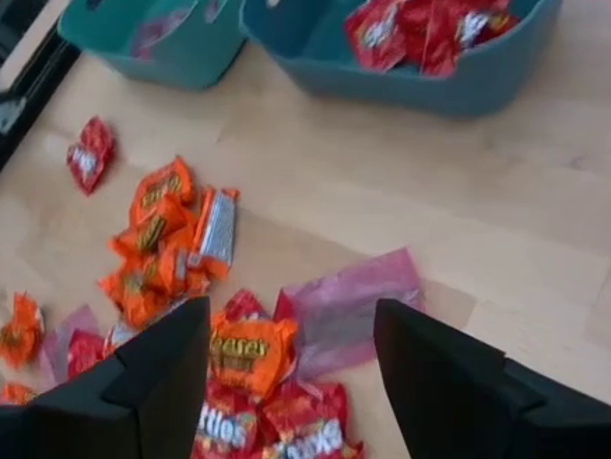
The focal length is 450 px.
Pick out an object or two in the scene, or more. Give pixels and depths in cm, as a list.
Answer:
- mauve wrapper [348,308]: 29.0 cm

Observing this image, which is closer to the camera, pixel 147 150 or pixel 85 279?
pixel 85 279

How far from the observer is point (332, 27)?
40.3 centimetres

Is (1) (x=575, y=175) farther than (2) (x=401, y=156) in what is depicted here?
No

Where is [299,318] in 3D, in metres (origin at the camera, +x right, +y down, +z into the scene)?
(-0.005, 0.058, 0.299)

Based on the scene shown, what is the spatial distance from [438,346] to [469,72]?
0.223 meters

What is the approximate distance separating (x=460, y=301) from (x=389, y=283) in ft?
0.136

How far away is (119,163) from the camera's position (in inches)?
17.70

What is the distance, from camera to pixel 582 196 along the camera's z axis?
275 mm

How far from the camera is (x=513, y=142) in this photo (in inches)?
11.98

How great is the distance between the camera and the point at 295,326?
0.934ft

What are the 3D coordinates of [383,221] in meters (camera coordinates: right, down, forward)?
(0.052, -0.005, 0.314)

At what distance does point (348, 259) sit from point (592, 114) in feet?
0.558

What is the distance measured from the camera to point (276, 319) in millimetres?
306

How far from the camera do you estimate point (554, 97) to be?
0.307m

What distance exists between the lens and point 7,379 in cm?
38.1

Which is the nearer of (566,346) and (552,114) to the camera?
(566,346)

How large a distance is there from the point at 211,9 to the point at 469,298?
31.1 cm
